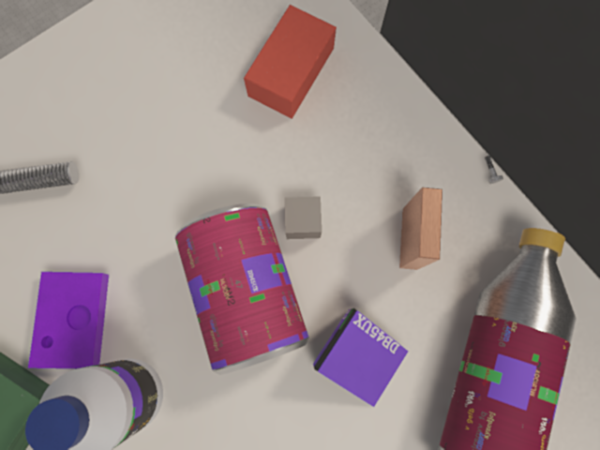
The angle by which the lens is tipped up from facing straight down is 12 deg.
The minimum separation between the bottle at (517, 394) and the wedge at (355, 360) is 41 millimeters.
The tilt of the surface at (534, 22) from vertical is 0 deg.
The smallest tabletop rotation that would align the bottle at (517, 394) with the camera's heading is 20 deg.
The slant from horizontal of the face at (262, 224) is 55 deg.
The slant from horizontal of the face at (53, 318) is 0 deg.
